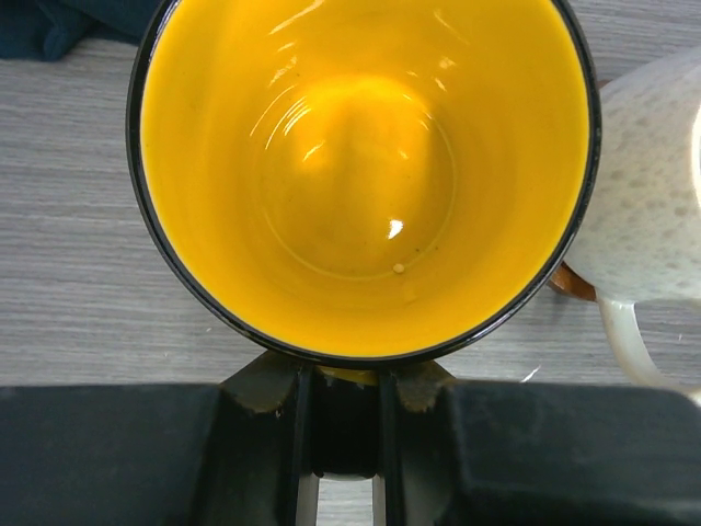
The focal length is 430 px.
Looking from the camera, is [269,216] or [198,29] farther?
[269,216]

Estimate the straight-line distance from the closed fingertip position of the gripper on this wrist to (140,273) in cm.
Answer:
10.8

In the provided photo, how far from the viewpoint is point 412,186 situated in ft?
0.445

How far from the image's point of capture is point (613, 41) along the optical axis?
8.55 inches

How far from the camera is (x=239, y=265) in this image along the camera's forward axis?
104mm

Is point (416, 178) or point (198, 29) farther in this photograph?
point (416, 178)

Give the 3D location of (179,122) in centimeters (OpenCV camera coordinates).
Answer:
(-3.7, -3.1, 9.3)

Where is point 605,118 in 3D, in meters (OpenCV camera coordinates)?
(0.089, -0.051, 0.149)

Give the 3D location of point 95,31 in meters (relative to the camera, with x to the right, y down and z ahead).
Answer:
(-0.116, -0.106, 0.193)

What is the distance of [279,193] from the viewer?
5.21 inches

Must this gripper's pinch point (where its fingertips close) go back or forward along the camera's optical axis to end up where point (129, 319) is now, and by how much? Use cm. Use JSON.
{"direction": "forward", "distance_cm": 4.9}

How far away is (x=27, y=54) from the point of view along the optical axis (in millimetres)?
188

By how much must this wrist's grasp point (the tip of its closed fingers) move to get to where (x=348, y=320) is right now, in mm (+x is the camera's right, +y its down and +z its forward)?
(2, -3, -45)

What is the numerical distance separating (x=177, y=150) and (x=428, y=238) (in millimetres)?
76

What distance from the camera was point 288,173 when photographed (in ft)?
0.436

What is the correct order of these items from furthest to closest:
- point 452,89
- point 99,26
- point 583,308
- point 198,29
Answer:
point 583,308 > point 99,26 > point 452,89 > point 198,29

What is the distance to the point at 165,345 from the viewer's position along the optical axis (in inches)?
7.87

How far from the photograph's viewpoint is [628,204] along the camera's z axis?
13.8cm

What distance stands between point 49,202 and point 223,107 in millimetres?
138

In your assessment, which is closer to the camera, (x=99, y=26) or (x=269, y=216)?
(x=269, y=216)

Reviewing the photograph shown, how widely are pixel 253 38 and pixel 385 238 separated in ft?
0.219

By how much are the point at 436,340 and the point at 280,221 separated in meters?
0.066

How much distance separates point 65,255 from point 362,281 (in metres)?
0.149

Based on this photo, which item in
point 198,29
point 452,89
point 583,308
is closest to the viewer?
point 198,29

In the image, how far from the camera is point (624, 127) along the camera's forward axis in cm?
13.9

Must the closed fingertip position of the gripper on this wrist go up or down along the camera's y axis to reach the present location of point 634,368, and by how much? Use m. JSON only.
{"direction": "down", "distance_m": 0.025}

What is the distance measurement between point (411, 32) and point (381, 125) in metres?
0.030
